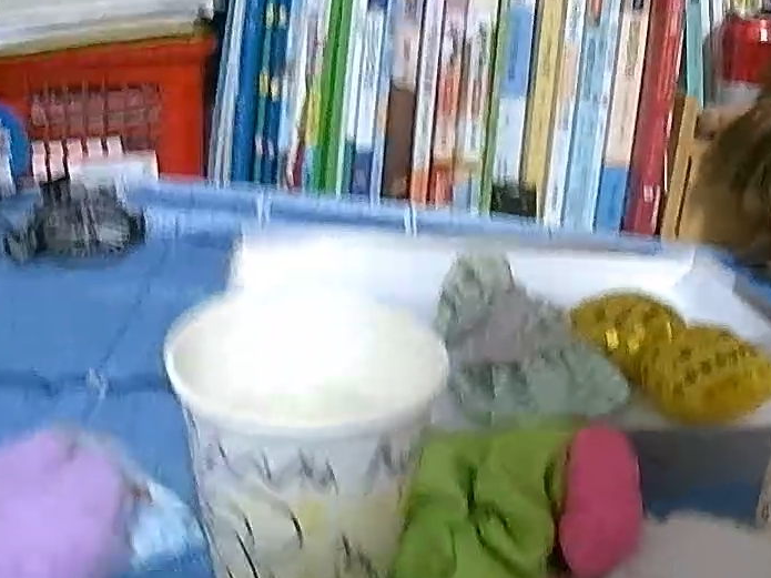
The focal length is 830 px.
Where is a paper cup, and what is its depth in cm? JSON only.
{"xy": [310, 395], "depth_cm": 24.4}
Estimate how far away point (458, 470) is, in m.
0.253
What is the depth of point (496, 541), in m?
0.247
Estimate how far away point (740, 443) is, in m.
0.322
